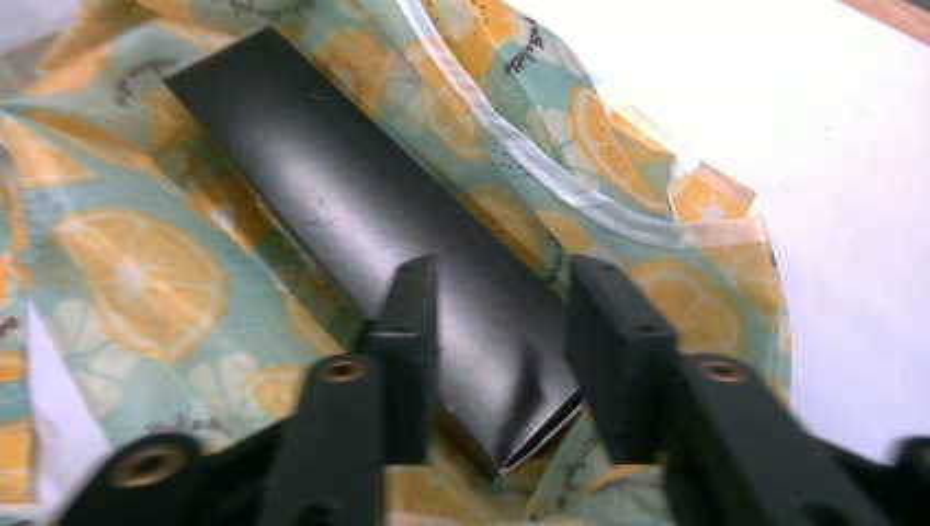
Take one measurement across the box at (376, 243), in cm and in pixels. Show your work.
Real span ~ 4.8 cm
Endpoints: (332, 282), (441, 187)
Span in the image = sqrt((441 - 332)**2 + (282 - 187)**2) = 145 px
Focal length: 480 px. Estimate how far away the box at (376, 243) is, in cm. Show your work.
Distance = focal length * real span / span in the image = 480 * 4.8 / 145 = 15.9 cm
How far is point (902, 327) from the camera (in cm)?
20.3
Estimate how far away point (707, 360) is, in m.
0.071
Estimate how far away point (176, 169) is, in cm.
19.4
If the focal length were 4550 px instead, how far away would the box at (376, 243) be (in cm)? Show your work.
Distance = focal length * real span / span in the image = 4550 * 4.8 / 145 = 150.6 cm
